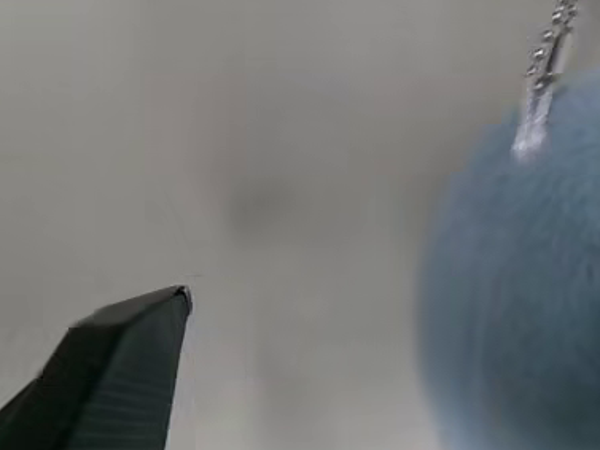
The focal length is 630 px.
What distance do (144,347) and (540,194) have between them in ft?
0.206

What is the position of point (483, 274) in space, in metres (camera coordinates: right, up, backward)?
(0.029, -0.008, -0.099)

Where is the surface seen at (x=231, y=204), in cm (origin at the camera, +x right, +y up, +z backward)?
(-1.4, 0.4, -13.0)

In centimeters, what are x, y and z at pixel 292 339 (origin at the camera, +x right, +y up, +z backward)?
(-0.2, -2.4, -13.3)

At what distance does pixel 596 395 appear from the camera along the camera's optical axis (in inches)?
3.58

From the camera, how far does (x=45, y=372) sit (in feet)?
0.233

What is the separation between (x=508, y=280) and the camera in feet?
0.316

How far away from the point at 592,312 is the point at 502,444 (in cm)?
2.5

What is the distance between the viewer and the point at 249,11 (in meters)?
0.126

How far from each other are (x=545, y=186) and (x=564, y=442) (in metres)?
0.040

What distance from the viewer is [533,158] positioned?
3.81 inches

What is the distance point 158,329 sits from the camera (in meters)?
0.089

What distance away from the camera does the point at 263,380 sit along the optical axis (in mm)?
132

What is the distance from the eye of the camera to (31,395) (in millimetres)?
68

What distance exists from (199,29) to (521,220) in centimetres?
7.1

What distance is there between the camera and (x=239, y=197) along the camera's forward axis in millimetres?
130
